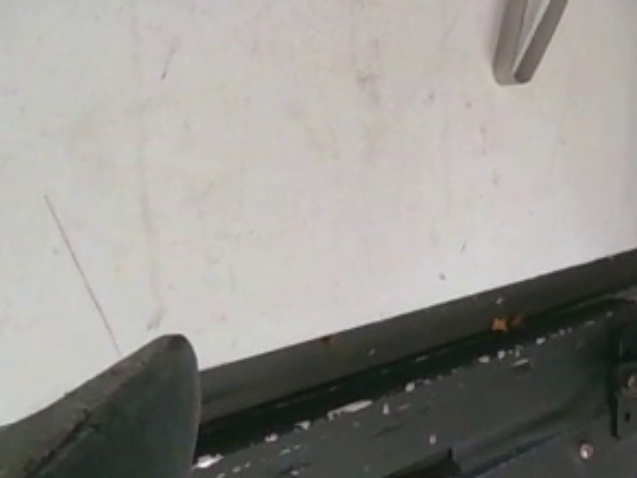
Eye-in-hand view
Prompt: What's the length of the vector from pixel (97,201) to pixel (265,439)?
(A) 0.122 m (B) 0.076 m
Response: (A) 0.122 m

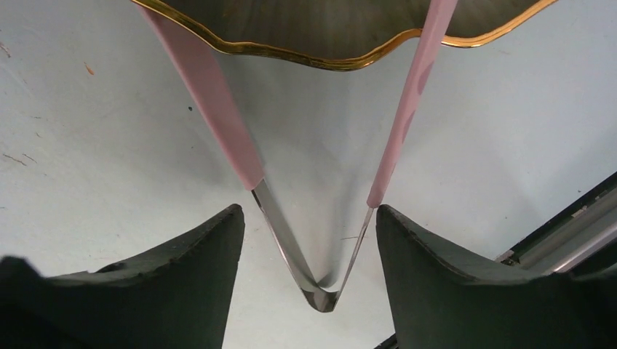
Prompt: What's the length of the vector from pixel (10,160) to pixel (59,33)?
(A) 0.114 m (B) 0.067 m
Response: (B) 0.067 m

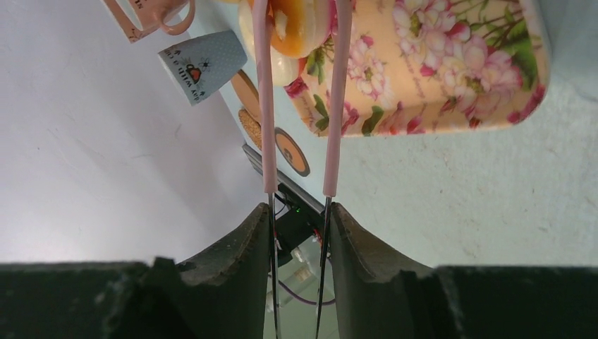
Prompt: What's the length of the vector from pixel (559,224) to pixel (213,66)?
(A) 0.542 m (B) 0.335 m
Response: (B) 0.335 m

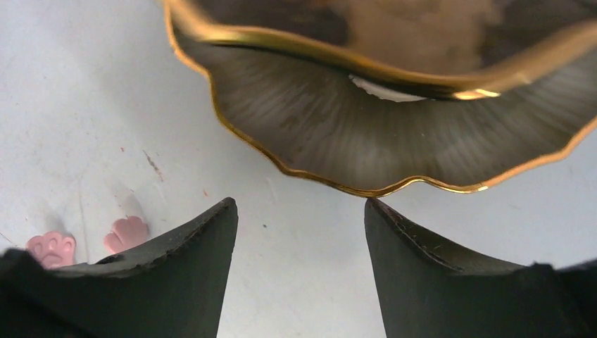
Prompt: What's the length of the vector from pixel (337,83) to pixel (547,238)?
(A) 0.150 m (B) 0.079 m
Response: (A) 0.150 m

